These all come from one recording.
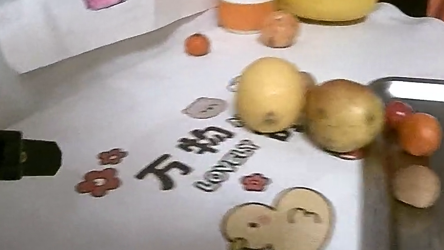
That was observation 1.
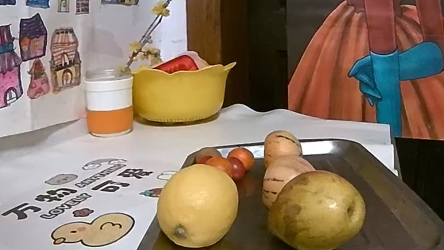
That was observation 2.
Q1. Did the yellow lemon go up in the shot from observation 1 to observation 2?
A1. no

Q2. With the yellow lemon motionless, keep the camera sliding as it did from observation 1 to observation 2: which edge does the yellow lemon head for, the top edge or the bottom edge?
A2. the bottom edge

